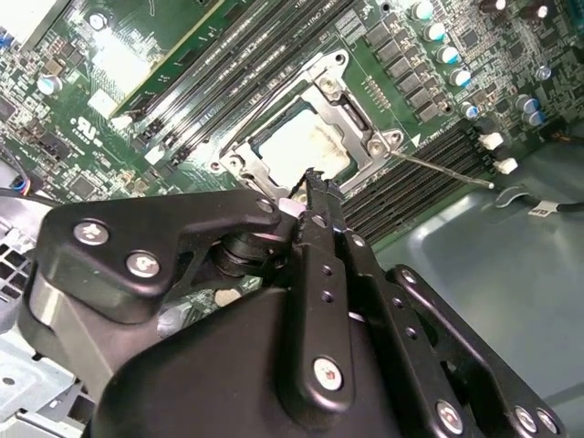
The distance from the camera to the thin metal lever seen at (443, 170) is 8.6 inches.
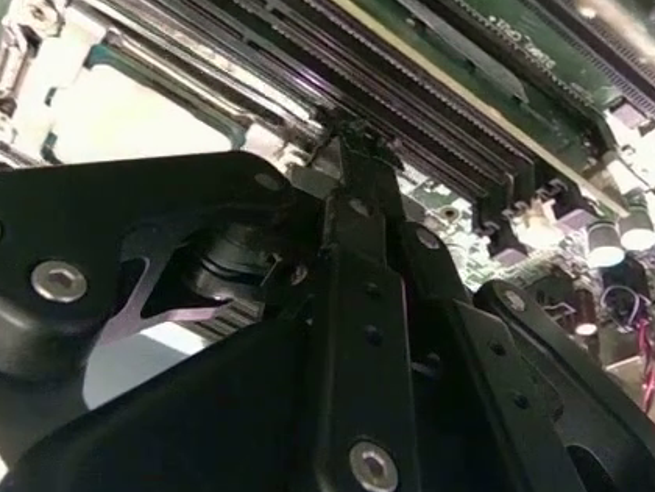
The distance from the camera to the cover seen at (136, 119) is 6.0 inches.
